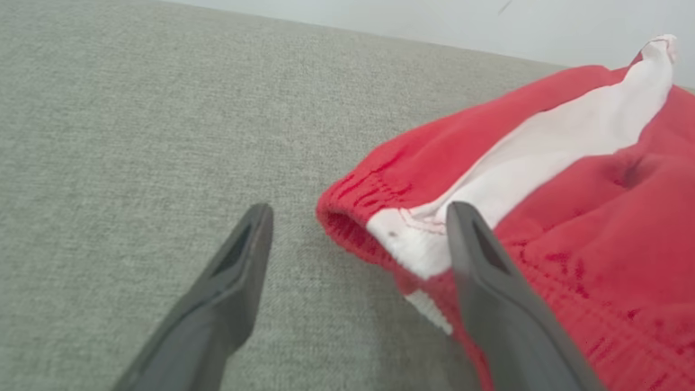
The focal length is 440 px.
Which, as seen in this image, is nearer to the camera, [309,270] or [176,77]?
[309,270]

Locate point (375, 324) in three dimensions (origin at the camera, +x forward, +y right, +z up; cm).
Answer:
(12.9, 0.8, -3.8)

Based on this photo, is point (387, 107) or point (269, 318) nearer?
point (269, 318)

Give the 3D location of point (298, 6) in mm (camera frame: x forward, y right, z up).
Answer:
(452, -50, 193)

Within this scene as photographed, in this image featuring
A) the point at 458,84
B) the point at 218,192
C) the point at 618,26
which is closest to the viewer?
the point at 218,192

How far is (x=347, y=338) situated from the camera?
12.4 centimetres

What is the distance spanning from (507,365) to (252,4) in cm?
45.2

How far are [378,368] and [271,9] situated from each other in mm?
416

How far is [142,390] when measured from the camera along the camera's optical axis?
64 millimetres

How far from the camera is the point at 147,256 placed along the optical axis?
5.19 inches

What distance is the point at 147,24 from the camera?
0.251 m

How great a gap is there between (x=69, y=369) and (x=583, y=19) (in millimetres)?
563

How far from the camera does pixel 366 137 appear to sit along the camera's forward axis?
0.647ft

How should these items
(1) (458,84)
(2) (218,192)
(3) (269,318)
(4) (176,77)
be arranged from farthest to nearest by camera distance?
1. (1) (458,84)
2. (4) (176,77)
3. (2) (218,192)
4. (3) (269,318)

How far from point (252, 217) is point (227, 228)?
0.147 ft

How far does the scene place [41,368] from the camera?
10.5cm

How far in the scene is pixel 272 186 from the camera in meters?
0.163

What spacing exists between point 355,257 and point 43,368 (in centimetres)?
9.0

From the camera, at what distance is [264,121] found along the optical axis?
0.194 meters

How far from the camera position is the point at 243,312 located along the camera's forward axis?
0.085 meters

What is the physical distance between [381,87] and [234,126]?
90 mm

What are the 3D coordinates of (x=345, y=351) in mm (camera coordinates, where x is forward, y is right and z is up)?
(121, 0, -44)

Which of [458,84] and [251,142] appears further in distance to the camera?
[458,84]
